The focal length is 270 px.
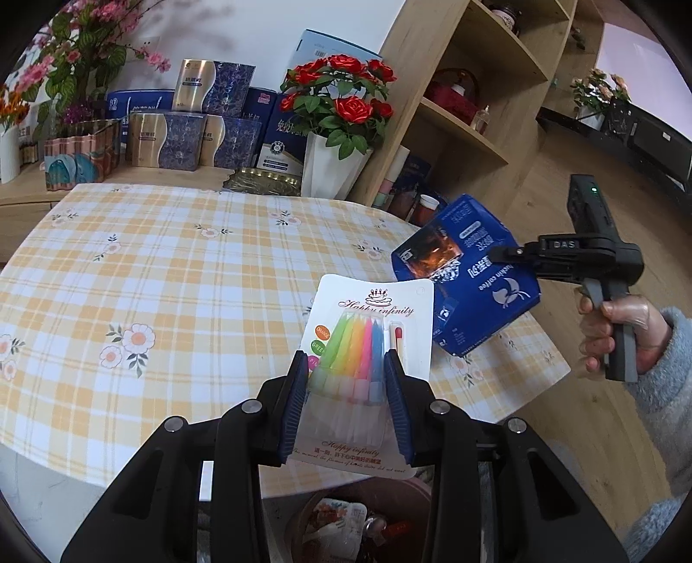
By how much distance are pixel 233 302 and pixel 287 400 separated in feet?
0.817

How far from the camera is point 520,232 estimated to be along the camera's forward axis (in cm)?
77.5

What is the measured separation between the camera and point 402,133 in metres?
0.562

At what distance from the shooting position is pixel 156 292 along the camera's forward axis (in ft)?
0.864

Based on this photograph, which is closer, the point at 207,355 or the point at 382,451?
the point at 382,451

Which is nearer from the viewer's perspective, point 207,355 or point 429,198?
point 207,355

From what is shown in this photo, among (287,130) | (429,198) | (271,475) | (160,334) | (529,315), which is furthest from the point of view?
(429,198)

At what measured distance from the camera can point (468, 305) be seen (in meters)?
0.274

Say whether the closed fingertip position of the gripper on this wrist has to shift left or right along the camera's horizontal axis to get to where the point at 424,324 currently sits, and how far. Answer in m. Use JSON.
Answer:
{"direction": "right", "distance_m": 0.049}

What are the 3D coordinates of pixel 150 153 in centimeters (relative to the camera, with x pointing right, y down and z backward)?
(-54.5, -37.8, -53.1)

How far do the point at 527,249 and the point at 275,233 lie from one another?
0.394m

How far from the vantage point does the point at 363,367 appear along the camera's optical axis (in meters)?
0.136

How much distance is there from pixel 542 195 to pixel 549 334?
0.466 m

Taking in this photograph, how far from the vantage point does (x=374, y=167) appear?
65.0cm

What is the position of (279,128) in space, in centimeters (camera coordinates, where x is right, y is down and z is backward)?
(-20.2, -49.3, -70.4)

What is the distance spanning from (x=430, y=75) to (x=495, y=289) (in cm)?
54.9

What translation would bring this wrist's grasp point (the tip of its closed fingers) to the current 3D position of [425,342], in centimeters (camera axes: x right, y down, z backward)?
(4.8, -0.3, -1.8)

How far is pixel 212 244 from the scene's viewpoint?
37.1 centimetres

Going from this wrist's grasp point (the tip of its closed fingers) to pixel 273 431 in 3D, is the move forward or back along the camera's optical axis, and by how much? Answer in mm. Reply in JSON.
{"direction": "back", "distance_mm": 61}

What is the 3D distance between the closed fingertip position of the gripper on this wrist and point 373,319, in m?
0.036

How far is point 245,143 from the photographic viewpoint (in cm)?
66.1

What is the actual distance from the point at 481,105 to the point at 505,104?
0.387ft

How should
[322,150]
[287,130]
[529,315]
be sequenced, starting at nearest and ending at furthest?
[322,150], [529,315], [287,130]

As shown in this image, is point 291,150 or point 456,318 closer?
point 456,318

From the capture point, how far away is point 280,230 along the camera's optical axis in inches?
18.60

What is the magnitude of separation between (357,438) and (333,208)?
1.912 feet

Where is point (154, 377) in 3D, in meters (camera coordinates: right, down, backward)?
(-0.179, 0.084, -0.193)
